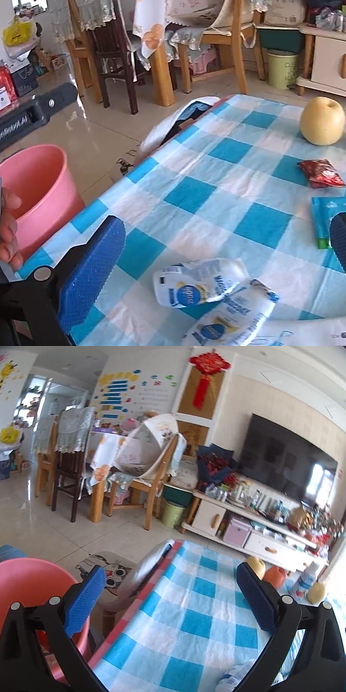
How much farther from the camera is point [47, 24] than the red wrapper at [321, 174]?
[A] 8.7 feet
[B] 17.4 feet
A
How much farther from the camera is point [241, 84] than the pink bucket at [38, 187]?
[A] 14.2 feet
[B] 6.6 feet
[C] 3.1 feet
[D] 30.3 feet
C
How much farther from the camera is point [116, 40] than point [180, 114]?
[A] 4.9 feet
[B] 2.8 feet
B
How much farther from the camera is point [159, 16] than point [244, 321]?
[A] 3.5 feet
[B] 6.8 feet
A
